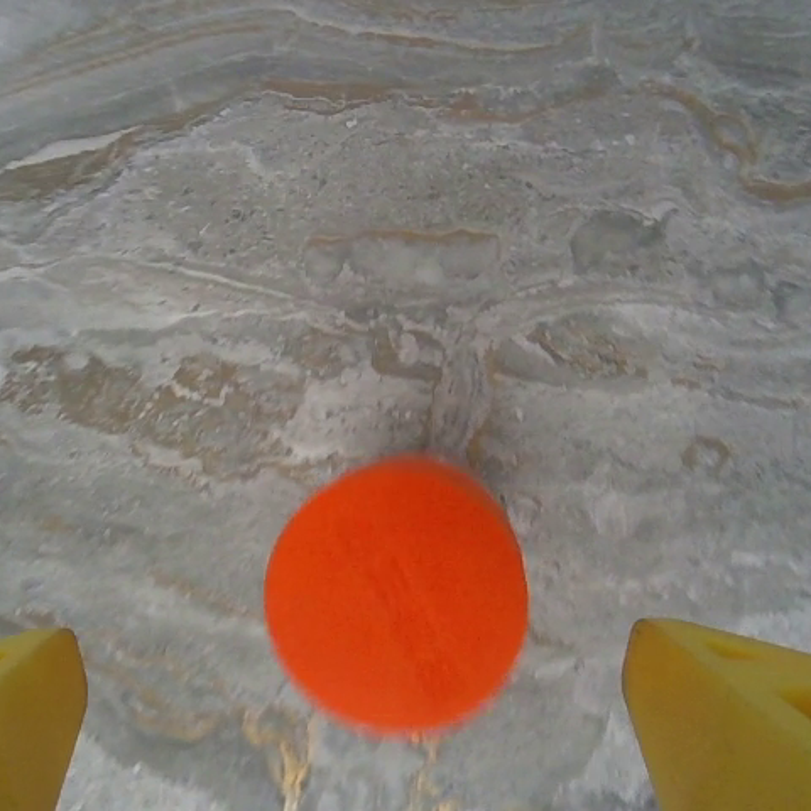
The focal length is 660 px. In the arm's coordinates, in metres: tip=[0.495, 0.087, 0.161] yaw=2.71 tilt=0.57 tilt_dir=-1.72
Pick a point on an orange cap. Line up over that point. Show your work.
Orange cap: at (399, 590)
Spot straight below the gripper: (380, 614)
Offset right in the image: about 0.003 m
Offset up in the image: about 0.005 m
Image right, in the arm's axes = (cos(yaw), sin(yaw)) = (cos(2.71), sin(2.71)) = (-0.908, 0.418)
Image up, in the arm's axes = (-sin(yaw), cos(yaw)) = (-0.418, -0.908)
Move = offset right * image right + offset up * image up = 0.003 * (-0.908, 0.418) + 0.005 * (-0.418, -0.908) = (-0.005, -0.003) m
New position = tip + move = (0.495, 0.087) + (-0.005, -0.003) = (0.490, 0.084) m
Length of the move = sqrt((-0.005)^2 + (-0.003)^2) = 0.006 m
Lined up before moving (within 0.02 m)? 0.006 < 0.02, so yes
